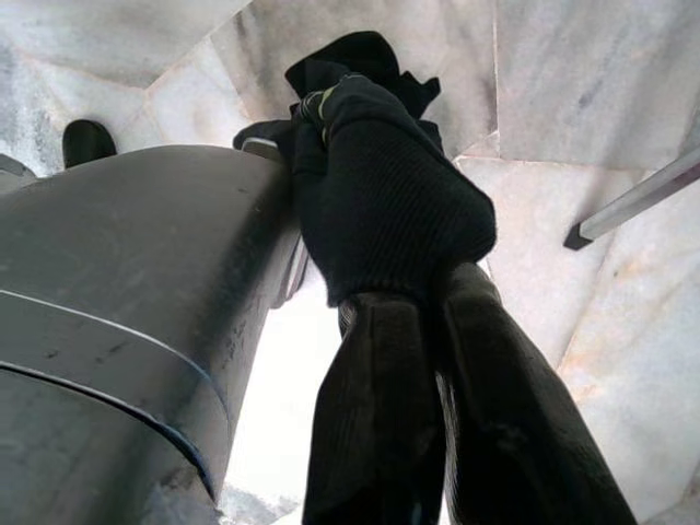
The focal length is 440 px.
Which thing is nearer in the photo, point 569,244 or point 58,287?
point 58,287

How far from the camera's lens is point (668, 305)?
26.46 inches

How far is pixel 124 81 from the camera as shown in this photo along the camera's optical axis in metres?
0.56

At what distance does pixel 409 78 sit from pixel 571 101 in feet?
0.72

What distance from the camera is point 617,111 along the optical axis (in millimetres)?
588

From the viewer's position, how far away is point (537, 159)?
60.1 centimetres

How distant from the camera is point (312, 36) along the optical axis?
0.55m

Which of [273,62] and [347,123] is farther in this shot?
[273,62]

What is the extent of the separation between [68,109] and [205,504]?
63.1cm

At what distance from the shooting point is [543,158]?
1.971 ft

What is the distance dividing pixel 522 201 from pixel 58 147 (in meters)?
0.63

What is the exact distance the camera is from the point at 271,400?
0.68 metres

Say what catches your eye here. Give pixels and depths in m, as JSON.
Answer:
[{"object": "black sock", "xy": [383, 197], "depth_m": 0.094}]

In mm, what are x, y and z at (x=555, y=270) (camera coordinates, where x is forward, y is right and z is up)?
(652, 303, -21)

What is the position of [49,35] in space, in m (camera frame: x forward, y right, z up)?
(0.544, -0.374, 0.274)

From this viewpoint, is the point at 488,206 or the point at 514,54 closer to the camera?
the point at 488,206

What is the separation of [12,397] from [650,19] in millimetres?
736

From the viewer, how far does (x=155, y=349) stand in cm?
9.1
